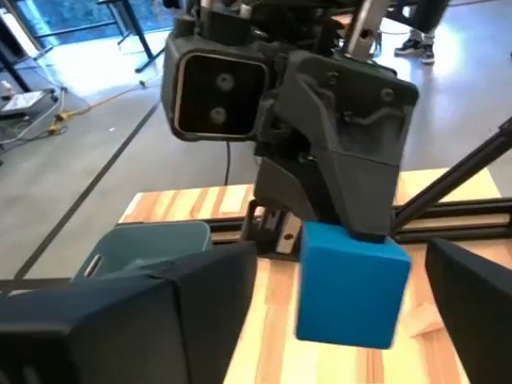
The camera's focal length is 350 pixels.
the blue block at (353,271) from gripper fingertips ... 0.011 m.
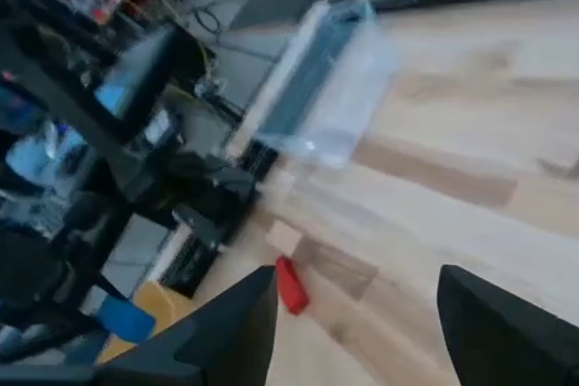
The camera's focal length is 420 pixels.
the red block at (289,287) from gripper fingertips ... 0.364 m.
